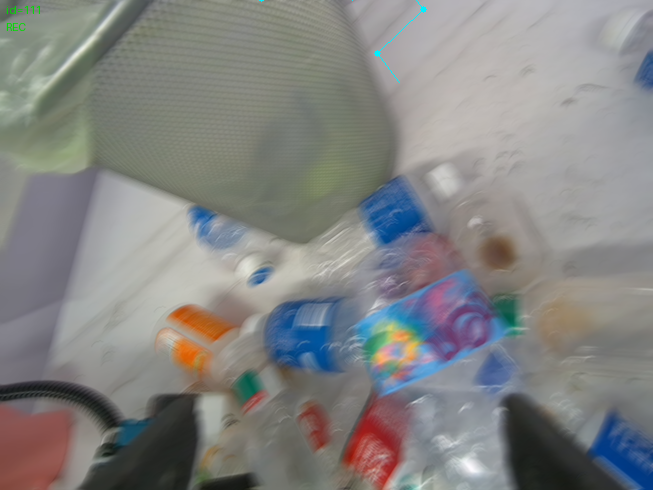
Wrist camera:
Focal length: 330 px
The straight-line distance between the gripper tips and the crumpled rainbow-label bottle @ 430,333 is 132 mm.
